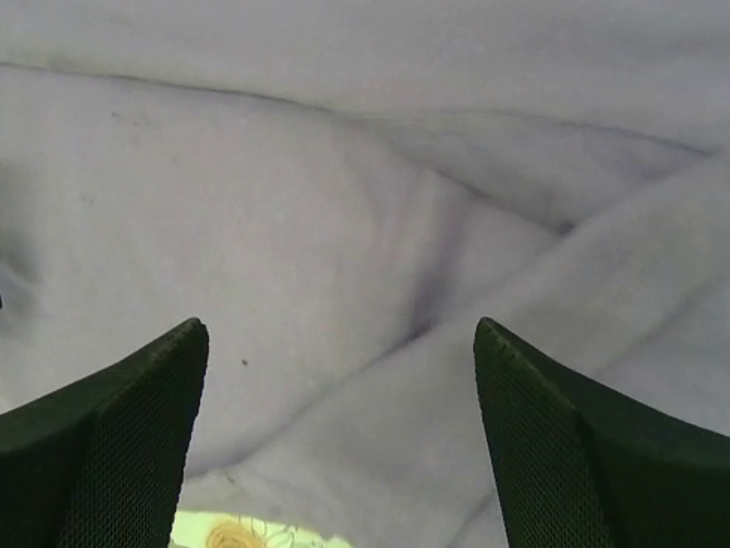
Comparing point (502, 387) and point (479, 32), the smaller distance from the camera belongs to point (502, 387).
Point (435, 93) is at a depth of 20.9 cm.
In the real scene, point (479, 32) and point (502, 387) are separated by 13.0 cm, point to point.
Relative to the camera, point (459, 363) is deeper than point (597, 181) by 3.1 cm.
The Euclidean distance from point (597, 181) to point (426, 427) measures 11.1 cm.
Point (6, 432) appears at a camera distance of 7.7 cm.
